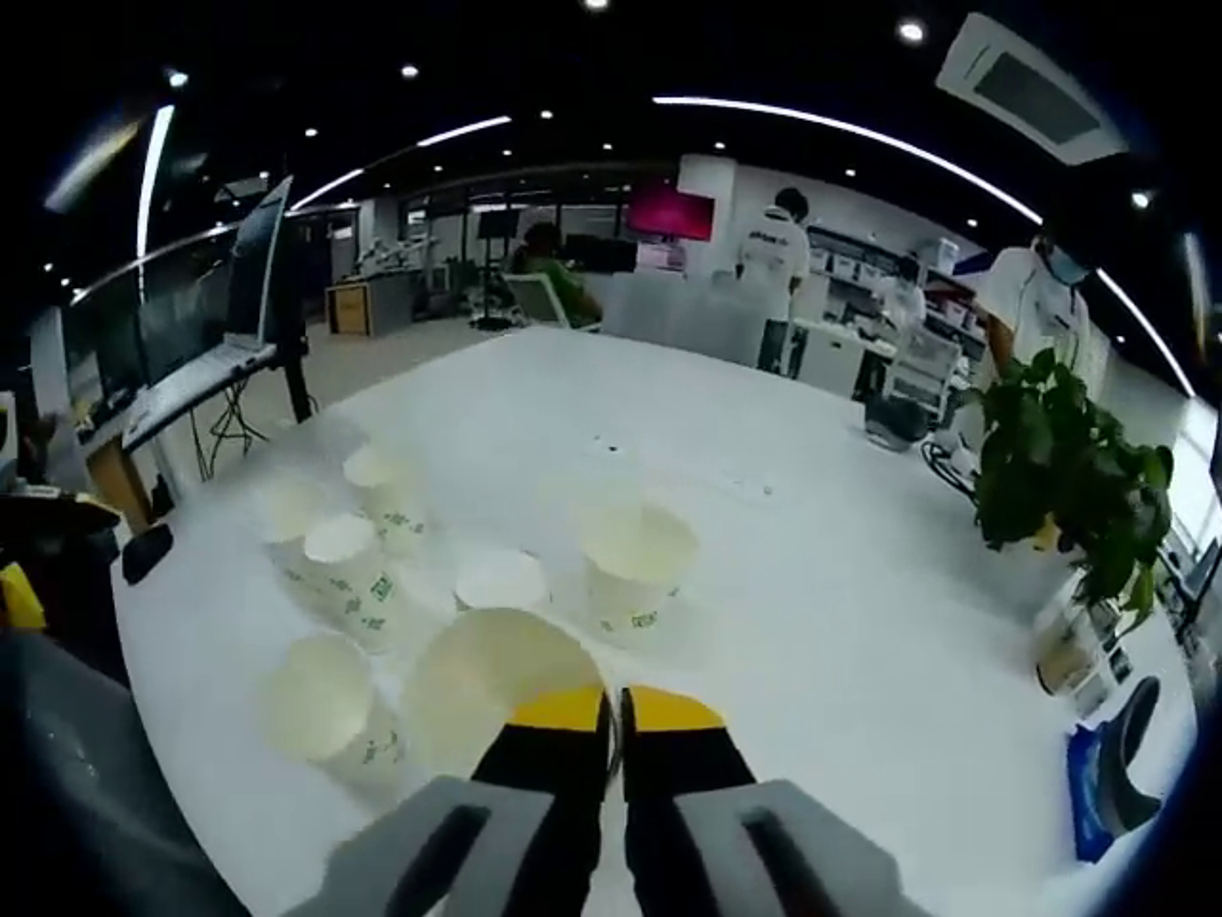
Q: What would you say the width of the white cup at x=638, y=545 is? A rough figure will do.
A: For the white cup at x=638, y=545, the width is 68mm.
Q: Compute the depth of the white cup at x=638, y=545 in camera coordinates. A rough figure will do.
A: From the viewpoint of this photo, the white cup at x=638, y=545 is 252mm away.
